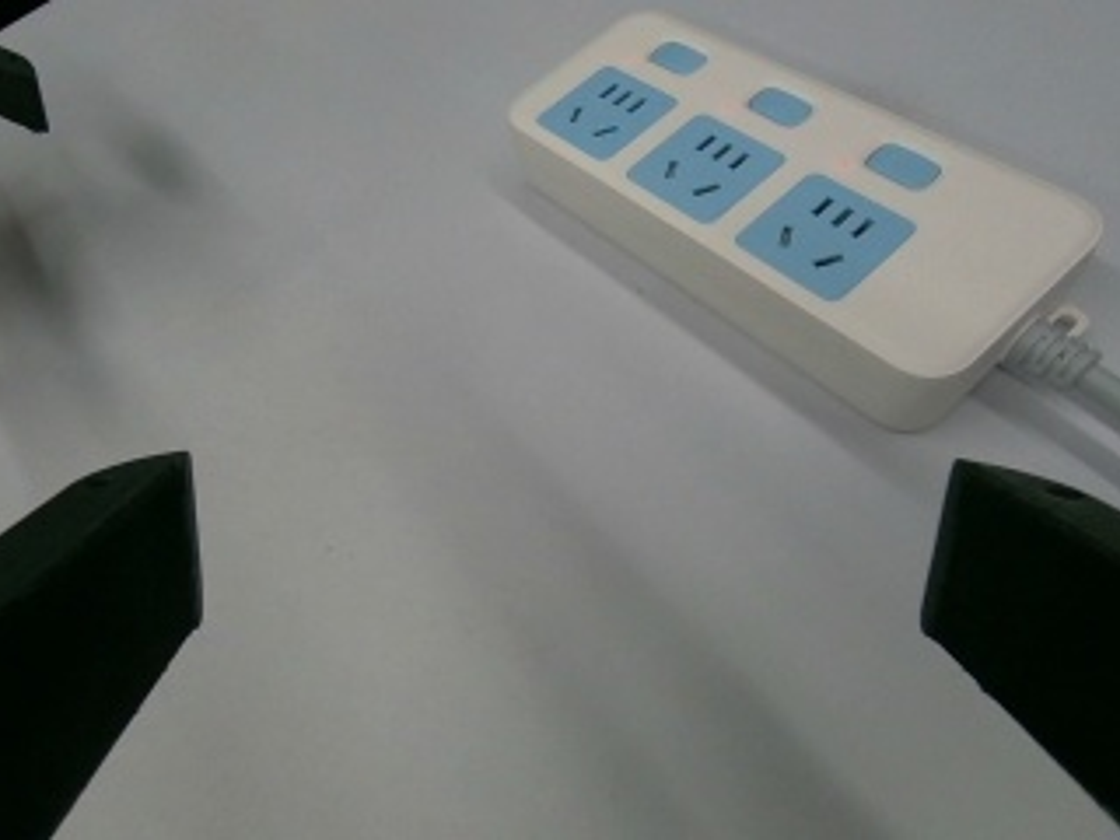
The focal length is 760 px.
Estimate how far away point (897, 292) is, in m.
0.186
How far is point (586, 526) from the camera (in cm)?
21.0
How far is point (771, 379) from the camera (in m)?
0.216
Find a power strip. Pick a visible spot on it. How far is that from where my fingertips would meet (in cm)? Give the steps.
Where the fingertips would meet: at (541, 478), depth: about 11.2 cm
Power strip: at (803, 201), depth: about 20.6 cm
Ahead = object depth - fingertip depth = 20.6 - 11.2 = 9.4 cm
Right of the fingertips: about 7.9 cm
Down from the fingertips: about -6.9 cm
Straight-line distance = sqrt(ahead^2 + right^2 + down^2) = sqrt(9.4^2 + 7.9^2 + (-6.9)^2) = 14.1 cm
